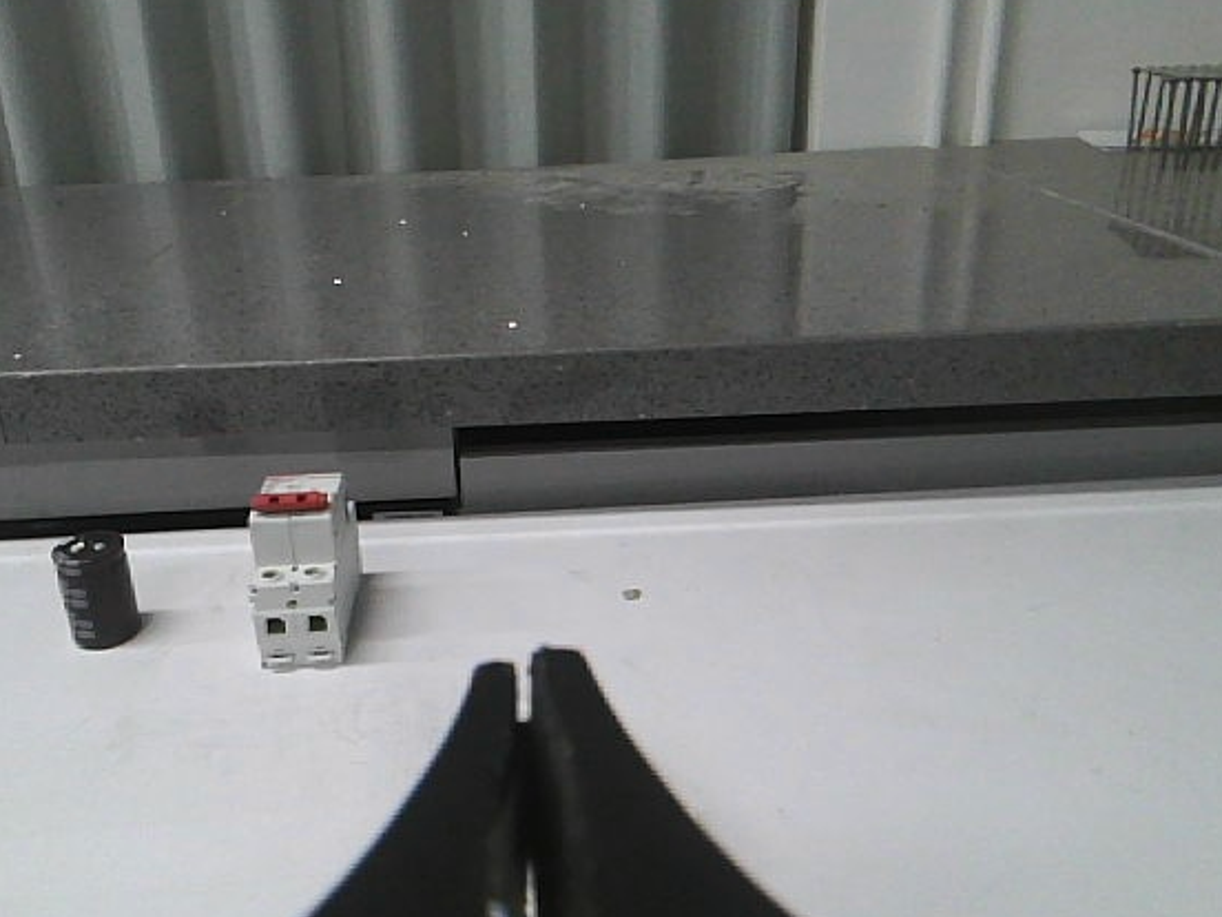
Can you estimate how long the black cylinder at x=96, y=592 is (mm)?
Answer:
54 mm
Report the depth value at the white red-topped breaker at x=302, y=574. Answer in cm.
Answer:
45.5 cm
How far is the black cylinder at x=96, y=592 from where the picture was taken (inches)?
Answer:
18.9 in
